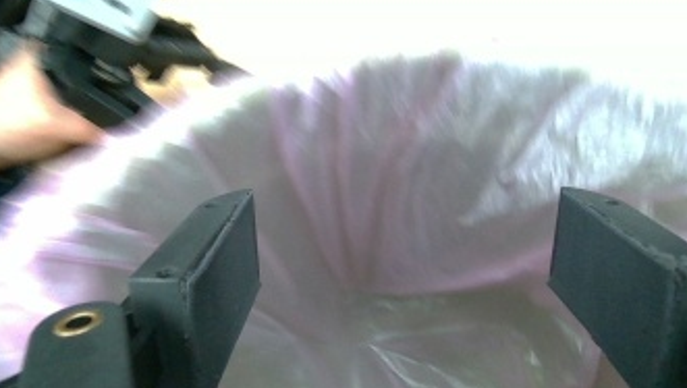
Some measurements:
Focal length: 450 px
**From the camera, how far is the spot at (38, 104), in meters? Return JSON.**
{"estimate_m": 0.296}

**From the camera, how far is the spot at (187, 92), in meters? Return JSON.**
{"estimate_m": 0.374}

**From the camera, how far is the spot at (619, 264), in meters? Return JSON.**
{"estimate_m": 0.077}

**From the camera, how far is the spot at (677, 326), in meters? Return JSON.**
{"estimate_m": 0.065}

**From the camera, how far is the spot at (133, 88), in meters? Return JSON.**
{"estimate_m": 0.302}

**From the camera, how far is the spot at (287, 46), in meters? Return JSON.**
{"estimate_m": 0.392}

